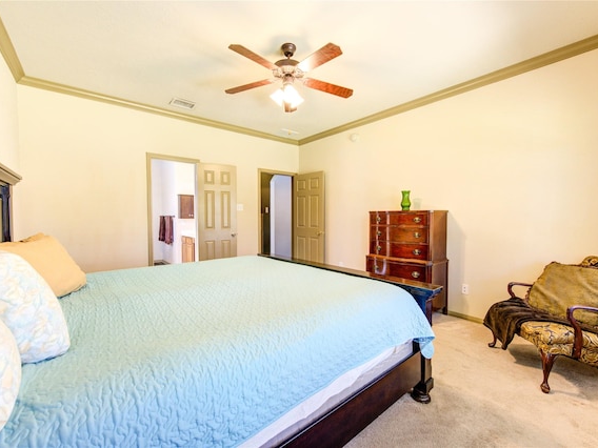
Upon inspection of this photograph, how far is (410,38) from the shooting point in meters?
2.29

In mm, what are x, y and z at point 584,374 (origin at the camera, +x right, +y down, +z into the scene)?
(2100, 1111, 2042)

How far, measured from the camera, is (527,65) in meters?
2.69

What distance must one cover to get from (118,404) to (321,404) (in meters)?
0.81

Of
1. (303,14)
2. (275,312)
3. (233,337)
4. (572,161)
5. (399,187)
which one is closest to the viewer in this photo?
(233,337)

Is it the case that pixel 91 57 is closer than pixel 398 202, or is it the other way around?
pixel 91 57

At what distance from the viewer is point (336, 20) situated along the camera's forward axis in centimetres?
209

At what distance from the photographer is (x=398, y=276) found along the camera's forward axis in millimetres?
3345

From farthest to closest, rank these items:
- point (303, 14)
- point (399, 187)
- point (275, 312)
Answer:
point (399, 187) > point (303, 14) > point (275, 312)

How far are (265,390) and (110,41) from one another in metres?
2.96

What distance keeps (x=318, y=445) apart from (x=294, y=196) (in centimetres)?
448

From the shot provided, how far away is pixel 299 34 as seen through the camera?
87.8 inches

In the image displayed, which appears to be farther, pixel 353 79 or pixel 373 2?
pixel 353 79

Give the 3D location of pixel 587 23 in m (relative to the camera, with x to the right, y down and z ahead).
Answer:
(2.26, -1.57, 2.17)

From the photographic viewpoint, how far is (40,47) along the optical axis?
2392 millimetres

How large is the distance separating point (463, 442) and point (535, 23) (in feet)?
9.77

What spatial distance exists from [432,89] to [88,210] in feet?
14.3

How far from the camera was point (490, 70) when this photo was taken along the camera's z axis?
2.86m

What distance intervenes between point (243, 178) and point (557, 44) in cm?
400

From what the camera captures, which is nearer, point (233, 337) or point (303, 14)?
point (233, 337)

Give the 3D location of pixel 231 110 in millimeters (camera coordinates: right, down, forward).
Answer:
(-963, -1599, 3874)

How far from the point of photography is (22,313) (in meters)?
0.82

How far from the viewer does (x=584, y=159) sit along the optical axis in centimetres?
245
